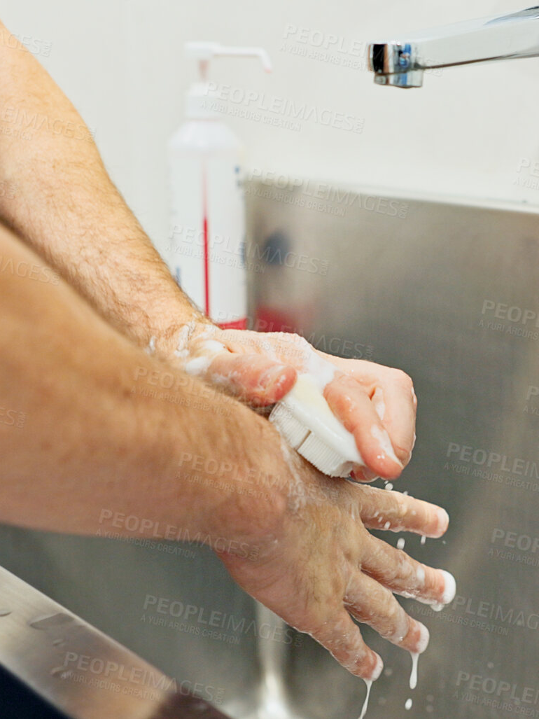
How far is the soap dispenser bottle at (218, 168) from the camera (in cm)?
85.9
